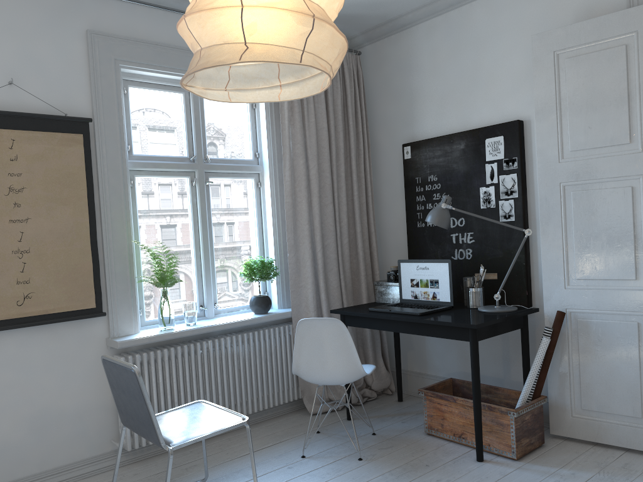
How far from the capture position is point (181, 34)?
1083 millimetres

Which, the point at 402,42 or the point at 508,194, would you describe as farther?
the point at 402,42

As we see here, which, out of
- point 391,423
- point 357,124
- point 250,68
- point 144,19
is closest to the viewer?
point 250,68

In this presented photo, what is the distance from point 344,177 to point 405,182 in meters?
0.46

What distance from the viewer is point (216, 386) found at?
3596 mm

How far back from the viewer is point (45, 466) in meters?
3.03

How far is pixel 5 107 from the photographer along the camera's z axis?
115 inches

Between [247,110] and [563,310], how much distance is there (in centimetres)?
251

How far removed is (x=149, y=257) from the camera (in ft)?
11.7

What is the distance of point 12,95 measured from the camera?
116 inches

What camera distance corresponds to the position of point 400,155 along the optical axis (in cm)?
424

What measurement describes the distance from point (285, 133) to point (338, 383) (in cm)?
173

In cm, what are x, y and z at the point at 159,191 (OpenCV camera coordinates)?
(-105, -39, 361)

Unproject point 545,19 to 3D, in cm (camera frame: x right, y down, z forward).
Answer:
(133, -138, 331)

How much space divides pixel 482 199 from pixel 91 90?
2.49m

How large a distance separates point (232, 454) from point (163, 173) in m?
1.81

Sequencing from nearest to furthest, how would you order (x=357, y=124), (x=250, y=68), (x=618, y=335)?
(x=250, y=68)
(x=618, y=335)
(x=357, y=124)

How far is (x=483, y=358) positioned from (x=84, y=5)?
3.32m

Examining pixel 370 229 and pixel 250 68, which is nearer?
pixel 250 68

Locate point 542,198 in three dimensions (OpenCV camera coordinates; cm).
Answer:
(128, -30, 322)

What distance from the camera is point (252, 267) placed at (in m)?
3.83

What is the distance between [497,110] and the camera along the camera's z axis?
11.8ft
